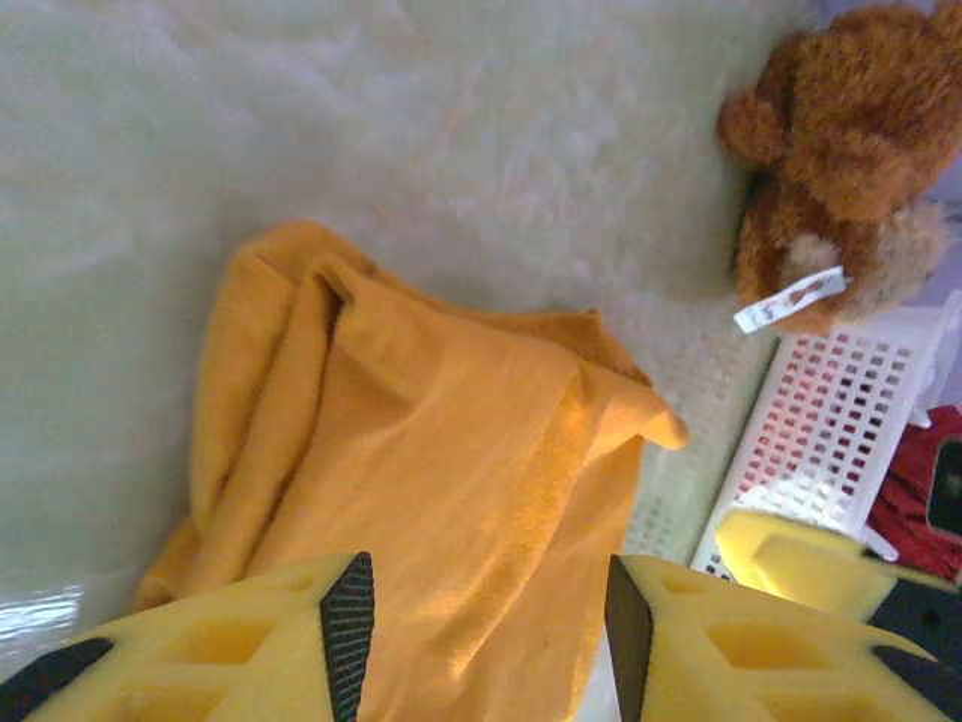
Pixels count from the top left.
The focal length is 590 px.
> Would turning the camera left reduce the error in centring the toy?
no
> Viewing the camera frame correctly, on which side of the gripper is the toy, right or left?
right
